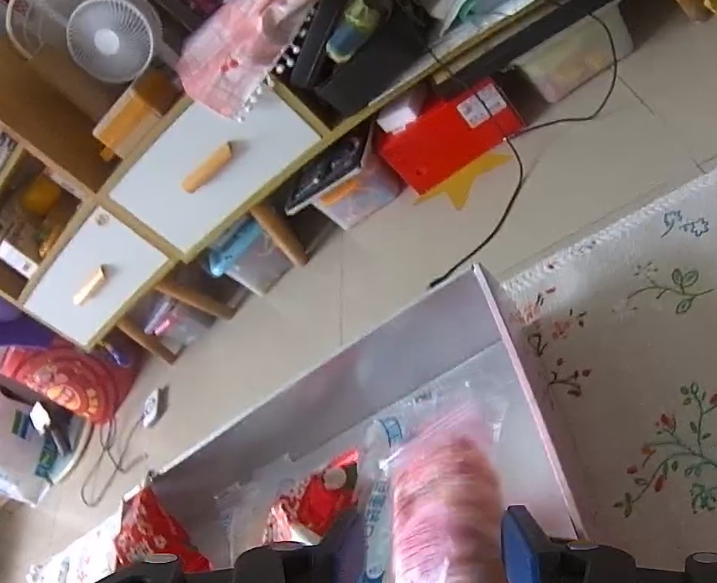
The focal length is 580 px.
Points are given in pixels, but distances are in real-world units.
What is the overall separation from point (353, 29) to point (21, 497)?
167.1 centimetres

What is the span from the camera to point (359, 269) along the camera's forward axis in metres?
0.992

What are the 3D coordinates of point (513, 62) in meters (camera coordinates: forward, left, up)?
(0.830, -0.228, 0.363)

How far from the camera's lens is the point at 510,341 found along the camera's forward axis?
0.186 meters

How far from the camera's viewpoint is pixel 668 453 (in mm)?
166

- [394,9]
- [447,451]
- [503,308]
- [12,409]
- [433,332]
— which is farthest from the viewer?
[12,409]

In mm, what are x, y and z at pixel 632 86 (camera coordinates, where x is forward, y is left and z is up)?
(790, -408, 334)

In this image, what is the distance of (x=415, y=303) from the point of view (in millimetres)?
234

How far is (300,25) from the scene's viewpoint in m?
0.790

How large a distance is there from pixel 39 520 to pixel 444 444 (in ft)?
6.077

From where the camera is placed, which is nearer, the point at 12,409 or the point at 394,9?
the point at 394,9

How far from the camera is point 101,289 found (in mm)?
1112

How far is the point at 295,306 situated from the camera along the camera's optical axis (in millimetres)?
1074

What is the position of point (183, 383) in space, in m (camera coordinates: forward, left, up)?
(1.219, 0.385, -0.191)

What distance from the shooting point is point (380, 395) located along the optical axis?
10.26 inches

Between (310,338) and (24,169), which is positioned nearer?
(310,338)

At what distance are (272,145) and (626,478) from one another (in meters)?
0.846

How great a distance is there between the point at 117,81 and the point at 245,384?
614 millimetres

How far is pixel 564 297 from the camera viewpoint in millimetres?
237

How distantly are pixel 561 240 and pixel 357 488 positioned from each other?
572 mm

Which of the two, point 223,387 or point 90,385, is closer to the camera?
point 223,387

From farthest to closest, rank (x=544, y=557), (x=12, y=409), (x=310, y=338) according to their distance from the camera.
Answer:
(x=12, y=409) → (x=310, y=338) → (x=544, y=557)

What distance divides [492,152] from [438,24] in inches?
9.26
